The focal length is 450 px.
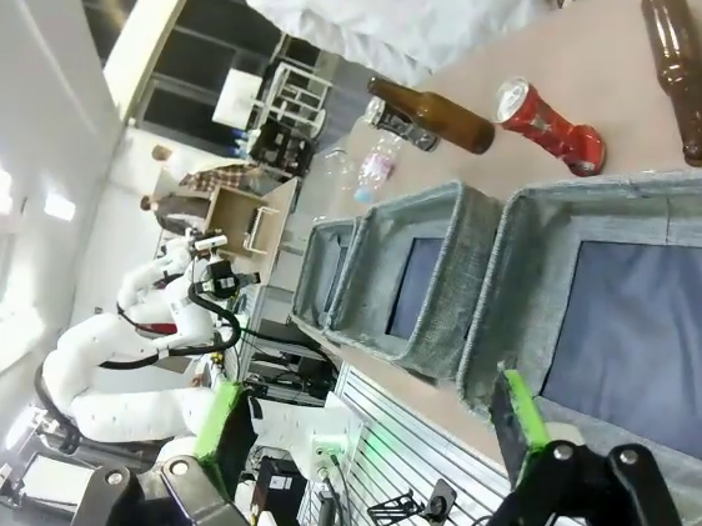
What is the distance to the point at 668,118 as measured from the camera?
0.346 meters

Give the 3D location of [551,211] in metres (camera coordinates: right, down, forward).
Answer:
(0.200, -0.051, 0.421)

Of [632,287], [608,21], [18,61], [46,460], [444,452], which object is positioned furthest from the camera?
[46,460]

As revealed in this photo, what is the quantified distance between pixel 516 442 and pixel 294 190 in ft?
8.401

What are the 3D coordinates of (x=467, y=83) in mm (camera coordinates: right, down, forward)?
(200, -310, 723)

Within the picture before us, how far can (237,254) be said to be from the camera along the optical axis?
8.502 feet

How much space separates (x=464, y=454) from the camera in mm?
680

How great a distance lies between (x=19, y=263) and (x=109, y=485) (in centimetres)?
397.0

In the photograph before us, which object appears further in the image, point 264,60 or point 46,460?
point 264,60

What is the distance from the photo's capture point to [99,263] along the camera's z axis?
4.813 meters

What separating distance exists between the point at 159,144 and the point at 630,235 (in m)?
5.639

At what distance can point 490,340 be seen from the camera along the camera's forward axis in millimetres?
427

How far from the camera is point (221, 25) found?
16.556 feet

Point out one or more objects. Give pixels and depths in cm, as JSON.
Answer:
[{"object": "Can basket", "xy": [620, 186], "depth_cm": 30.4}]

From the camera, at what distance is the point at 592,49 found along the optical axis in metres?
0.459

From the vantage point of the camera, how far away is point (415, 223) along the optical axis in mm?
724

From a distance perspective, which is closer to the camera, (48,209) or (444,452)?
(444,452)

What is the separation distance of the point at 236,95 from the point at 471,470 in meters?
5.526
